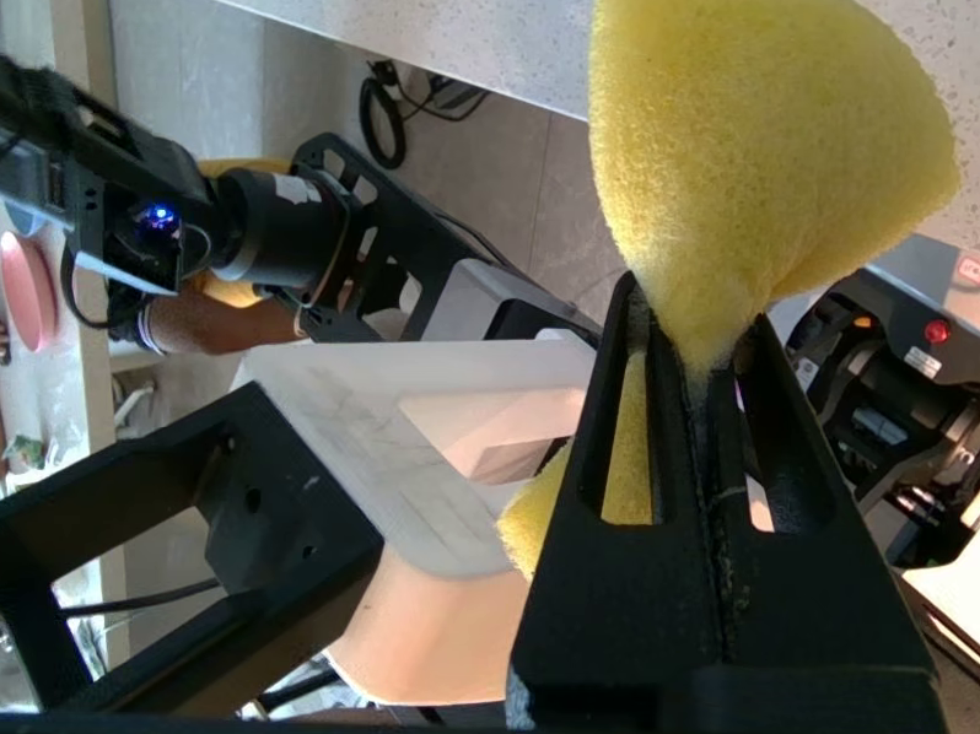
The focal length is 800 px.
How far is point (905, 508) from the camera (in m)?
1.14
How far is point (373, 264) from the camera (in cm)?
61.6
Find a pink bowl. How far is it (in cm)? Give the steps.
Location: (28, 284)
Endpoints: (20, 237), (38, 350)
Apparent span = √((38 − 20)² + (350 − 237)²) = 114 px
Real span ≈ 18.8 cm
Distance from the camera = focal length × real span ÷ apparent span = 800 × 18.8 ÷ 114 = 131.9 cm
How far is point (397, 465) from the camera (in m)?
0.29
